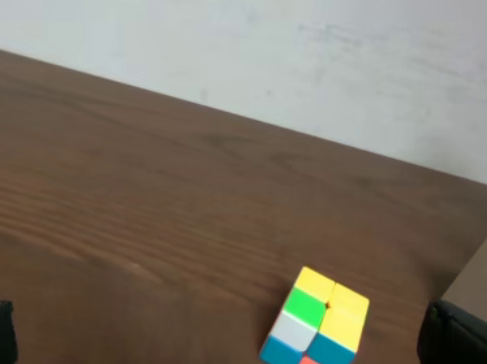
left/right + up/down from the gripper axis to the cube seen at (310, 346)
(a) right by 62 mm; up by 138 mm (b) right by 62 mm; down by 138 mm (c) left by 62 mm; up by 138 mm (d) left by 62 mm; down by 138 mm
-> b
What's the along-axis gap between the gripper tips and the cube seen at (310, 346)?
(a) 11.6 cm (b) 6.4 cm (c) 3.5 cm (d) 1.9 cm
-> a
